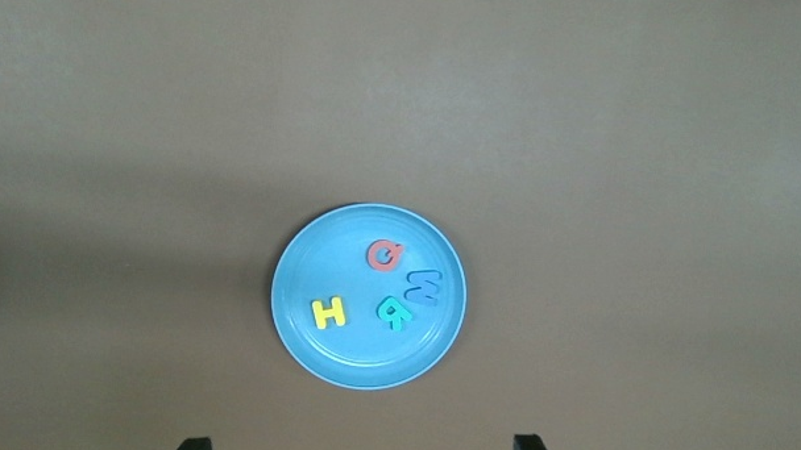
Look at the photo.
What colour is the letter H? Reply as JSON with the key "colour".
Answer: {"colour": "yellow"}
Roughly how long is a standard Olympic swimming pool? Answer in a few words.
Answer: 50 metres
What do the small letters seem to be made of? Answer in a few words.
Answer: Foam or plastic
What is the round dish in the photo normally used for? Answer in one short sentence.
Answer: It is normally used for serving or holding food.
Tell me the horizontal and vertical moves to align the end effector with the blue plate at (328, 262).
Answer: left 6 cm, then up 1 cm
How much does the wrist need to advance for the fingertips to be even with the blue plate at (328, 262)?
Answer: 36 cm
